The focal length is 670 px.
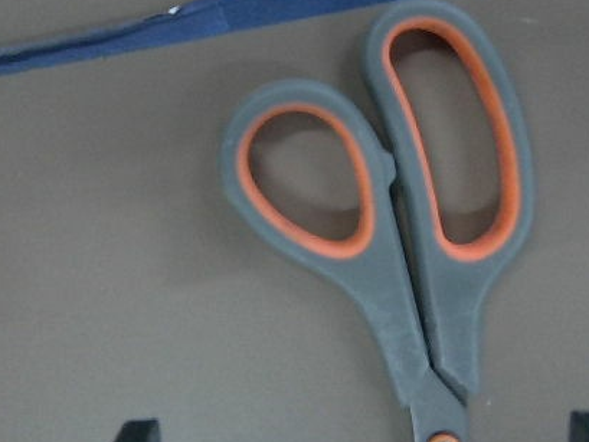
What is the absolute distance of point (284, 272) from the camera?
0.594 ft

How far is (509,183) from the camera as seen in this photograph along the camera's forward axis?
0.176 m

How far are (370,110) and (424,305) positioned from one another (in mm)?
54

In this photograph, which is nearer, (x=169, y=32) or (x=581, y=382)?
(x=169, y=32)

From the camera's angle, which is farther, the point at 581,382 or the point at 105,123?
the point at 581,382

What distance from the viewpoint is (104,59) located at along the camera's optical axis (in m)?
0.168

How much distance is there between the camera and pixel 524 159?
0.572 feet

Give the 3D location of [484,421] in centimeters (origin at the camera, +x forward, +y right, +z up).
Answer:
(19.2, 5.4, -5.7)

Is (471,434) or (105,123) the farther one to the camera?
(471,434)

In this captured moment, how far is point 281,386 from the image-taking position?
187 millimetres

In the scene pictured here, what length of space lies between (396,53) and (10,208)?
0.106 m

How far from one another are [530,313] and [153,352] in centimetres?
10.4

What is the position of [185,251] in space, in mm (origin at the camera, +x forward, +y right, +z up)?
(178, -29, -8)

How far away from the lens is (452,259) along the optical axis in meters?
0.176

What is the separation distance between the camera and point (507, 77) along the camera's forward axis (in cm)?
17.1

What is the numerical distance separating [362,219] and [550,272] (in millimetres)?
56

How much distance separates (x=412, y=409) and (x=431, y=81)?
8.8cm

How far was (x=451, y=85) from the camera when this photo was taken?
17.1 centimetres

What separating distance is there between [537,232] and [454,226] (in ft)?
0.078

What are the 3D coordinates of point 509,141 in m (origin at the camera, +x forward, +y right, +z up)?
(0.173, 0.056, 0.021)

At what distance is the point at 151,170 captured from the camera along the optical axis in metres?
0.174
